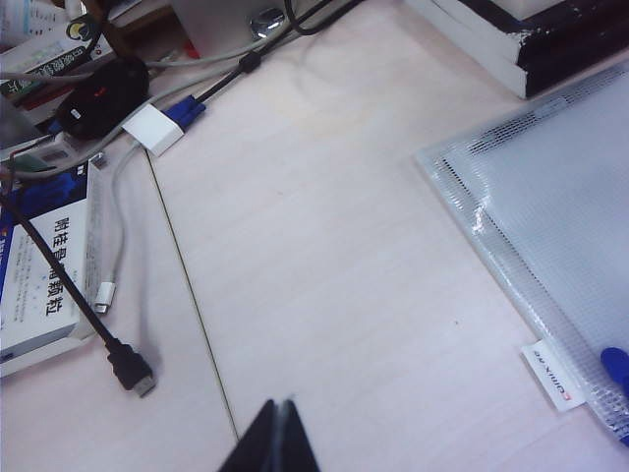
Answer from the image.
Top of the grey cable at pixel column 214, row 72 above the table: 0.03 metres
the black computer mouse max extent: 0.11 metres
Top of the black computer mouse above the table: 0.04 metres
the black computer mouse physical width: 0.06 metres
